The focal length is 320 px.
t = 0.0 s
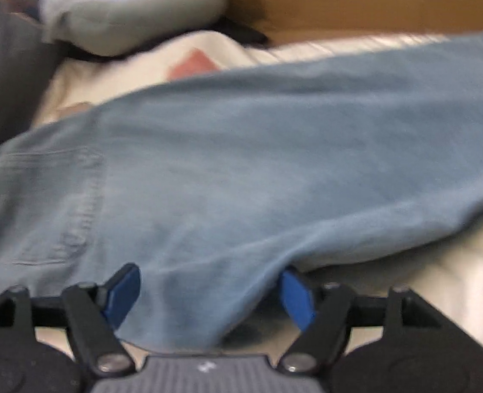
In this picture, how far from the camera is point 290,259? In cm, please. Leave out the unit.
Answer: 14.5
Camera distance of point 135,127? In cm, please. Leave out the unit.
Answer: 27.3
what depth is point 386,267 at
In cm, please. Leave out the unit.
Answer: 17.8
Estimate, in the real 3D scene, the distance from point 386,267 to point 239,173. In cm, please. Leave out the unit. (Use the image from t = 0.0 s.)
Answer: 12.3
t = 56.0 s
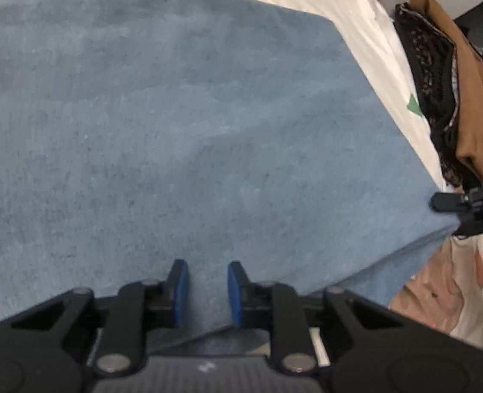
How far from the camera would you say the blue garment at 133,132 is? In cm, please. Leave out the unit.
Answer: 16.3
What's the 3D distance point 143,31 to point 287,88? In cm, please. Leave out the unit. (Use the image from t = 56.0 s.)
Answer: 12.3
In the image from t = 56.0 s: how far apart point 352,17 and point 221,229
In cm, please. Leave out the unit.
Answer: 41.8
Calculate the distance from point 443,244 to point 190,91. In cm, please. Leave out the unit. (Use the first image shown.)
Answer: 24.9
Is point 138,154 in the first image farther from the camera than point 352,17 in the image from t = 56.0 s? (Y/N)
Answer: N.
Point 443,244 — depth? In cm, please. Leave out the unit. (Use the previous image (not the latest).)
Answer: 19.3
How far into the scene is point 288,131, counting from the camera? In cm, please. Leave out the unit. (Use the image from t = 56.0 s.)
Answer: 23.0
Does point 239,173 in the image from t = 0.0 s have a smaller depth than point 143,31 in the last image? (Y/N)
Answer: N.
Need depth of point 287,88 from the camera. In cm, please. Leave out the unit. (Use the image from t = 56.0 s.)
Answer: 24.6
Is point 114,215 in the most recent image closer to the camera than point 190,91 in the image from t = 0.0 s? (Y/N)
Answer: Y.
